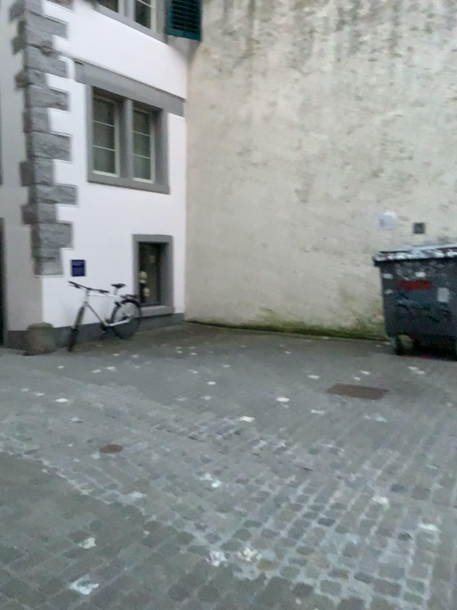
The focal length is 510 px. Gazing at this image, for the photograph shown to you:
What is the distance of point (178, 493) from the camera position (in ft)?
9.69

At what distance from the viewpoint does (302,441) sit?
12.4 feet

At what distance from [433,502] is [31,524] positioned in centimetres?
216

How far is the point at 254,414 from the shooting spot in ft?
14.6

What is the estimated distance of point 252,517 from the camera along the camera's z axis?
267 centimetres

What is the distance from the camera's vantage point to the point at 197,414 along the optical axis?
4508mm

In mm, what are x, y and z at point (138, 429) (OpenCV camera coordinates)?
(-731, 1065, 4145)

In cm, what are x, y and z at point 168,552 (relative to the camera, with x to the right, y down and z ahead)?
(-27, 116, 232)

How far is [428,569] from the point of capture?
7.31ft

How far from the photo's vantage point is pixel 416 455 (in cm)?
347

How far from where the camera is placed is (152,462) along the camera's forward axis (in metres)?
3.43

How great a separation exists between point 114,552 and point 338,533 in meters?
1.08

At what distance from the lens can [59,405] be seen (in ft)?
16.0

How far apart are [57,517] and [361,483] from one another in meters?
1.75

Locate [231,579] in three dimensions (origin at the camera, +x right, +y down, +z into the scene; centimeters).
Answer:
(1, 118, 214)
